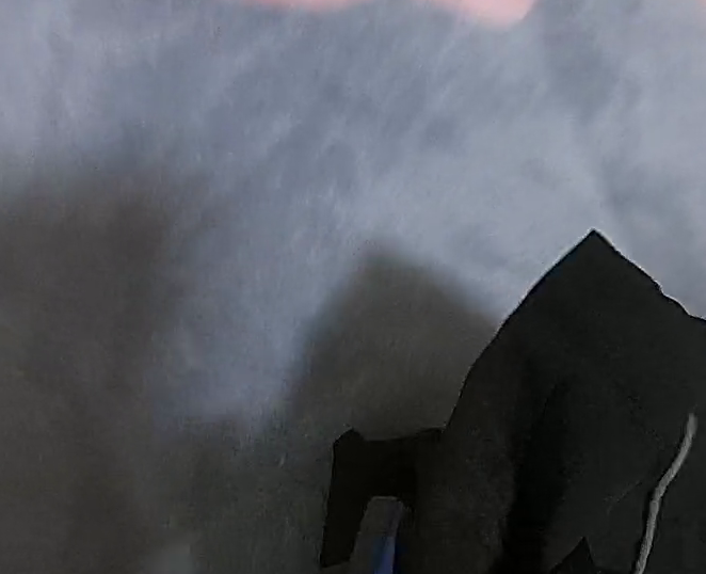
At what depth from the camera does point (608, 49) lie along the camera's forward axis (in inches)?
11.28

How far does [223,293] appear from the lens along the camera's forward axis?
0.593ft

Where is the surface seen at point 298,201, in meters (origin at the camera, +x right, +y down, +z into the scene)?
(-0.017, -0.026, 0.199)

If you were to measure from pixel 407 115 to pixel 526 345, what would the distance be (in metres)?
0.122

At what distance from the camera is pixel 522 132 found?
0.807 ft

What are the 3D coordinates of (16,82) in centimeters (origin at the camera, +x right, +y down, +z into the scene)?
(-10.2, -6.1, 17.2)

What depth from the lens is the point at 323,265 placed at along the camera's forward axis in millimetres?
195

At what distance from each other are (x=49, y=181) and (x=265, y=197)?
64 millimetres

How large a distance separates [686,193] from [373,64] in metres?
0.162

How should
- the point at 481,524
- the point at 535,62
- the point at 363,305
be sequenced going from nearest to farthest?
1. the point at 481,524
2. the point at 363,305
3. the point at 535,62

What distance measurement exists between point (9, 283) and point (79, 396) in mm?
35

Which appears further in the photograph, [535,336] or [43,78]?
[43,78]

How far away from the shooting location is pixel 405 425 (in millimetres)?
189

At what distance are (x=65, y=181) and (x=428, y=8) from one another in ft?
0.496

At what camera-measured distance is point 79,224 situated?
17.0 cm

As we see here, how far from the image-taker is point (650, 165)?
27.5 cm

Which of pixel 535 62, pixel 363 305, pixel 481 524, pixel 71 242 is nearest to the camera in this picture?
pixel 481 524

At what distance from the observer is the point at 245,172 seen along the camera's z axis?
0.195 meters

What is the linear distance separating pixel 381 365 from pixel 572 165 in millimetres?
122

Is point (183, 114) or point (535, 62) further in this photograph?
point (535, 62)

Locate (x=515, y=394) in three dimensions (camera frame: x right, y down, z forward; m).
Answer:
(0.031, 0.021, 0.124)

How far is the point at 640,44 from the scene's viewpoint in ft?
0.981
